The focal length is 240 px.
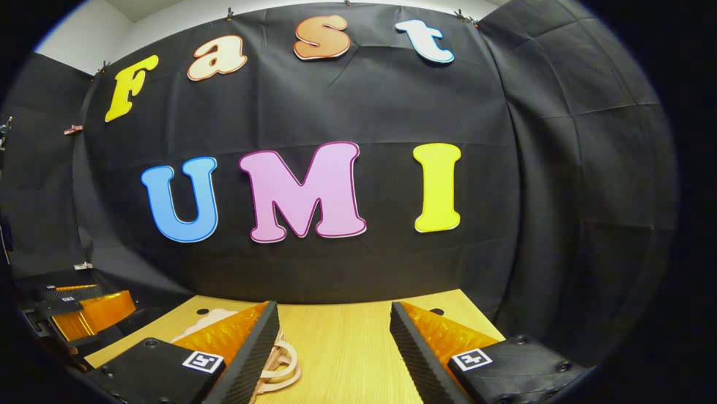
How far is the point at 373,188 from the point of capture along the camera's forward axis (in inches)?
27.75

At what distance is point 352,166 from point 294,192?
0.640ft

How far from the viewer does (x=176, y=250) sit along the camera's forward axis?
0.657m

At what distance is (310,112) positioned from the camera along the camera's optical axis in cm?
66.7

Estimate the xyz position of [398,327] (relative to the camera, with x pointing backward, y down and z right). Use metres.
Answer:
(-0.123, 0.086, 0.027)

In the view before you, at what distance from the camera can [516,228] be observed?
777mm

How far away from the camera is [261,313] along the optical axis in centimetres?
11.8

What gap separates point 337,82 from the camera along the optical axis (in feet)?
2.200

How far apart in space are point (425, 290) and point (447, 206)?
36.1cm

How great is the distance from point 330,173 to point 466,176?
45.7 cm

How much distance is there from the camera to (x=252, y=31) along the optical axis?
605mm

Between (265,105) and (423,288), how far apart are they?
900 millimetres

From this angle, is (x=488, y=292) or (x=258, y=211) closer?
(x=258, y=211)

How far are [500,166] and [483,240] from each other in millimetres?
312

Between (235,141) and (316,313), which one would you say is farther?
(316,313)

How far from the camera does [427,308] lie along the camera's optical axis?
2.351ft

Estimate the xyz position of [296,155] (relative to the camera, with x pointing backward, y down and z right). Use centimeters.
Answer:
(-67.1, -16.0, -18.2)

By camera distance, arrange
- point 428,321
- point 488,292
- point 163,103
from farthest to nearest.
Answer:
point 488,292 > point 163,103 > point 428,321

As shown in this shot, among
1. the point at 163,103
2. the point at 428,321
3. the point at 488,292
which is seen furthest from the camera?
the point at 488,292

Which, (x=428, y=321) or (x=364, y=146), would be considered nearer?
(x=428, y=321)

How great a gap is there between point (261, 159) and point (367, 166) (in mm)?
323

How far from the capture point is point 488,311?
817 millimetres

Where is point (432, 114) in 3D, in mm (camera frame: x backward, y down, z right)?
(-709, -330, 256)
